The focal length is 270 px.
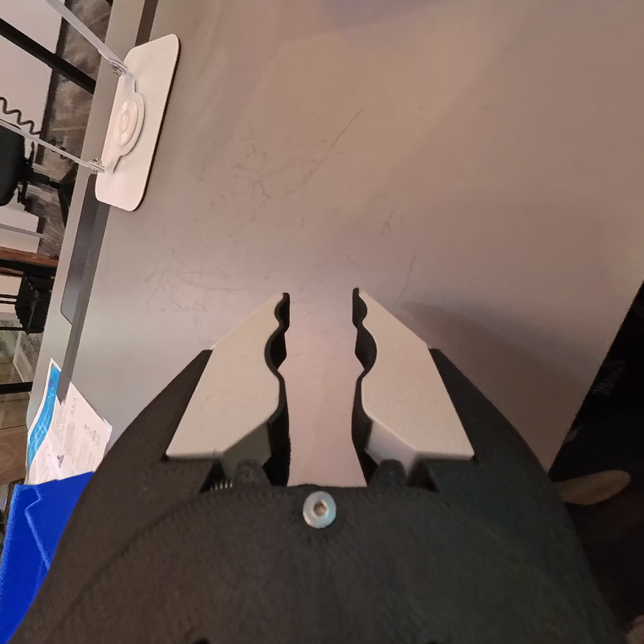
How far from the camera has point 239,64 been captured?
27.4 centimetres

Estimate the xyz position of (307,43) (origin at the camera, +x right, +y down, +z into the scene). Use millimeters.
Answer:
(-13, -235, 228)

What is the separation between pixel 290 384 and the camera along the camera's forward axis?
0.701 ft

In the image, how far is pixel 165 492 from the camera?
55 mm

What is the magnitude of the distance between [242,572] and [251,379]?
0.150 ft

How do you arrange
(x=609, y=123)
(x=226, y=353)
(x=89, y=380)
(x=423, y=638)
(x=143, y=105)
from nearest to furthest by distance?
(x=423, y=638) < (x=226, y=353) < (x=609, y=123) < (x=143, y=105) < (x=89, y=380)

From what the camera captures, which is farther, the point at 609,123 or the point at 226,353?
the point at 609,123

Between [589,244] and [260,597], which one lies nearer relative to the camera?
[260,597]

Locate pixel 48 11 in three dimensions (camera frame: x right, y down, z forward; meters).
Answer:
(-2.911, -3.307, 2.875)

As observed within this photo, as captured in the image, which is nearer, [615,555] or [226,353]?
[226,353]

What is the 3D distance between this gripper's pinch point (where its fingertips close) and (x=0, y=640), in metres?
0.430

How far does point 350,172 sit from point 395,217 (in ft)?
0.173

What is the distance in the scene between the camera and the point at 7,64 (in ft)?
9.114

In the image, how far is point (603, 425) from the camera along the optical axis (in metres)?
0.184

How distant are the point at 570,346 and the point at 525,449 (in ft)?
0.323

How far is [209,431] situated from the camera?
0.220 feet

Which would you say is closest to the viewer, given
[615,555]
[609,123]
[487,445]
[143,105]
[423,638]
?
[423,638]

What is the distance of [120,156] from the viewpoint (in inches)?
15.48

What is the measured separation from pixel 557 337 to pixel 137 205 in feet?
1.514

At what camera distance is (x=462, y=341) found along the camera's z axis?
15.3cm

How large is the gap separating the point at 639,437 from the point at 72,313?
705mm

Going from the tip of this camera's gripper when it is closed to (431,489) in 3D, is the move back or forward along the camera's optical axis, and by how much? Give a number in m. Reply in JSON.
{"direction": "back", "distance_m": 0.094}

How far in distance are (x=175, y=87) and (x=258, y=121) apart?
182 mm

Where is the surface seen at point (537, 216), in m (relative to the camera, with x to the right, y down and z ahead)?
(0.111, -0.054, 0.139)

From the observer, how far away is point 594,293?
0.411ft

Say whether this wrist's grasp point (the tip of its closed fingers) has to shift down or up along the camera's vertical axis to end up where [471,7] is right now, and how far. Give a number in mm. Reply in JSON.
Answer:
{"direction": "up", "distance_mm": 173}

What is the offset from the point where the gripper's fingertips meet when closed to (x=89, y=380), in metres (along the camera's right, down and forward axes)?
(-0.357, 0.105, 0.263)
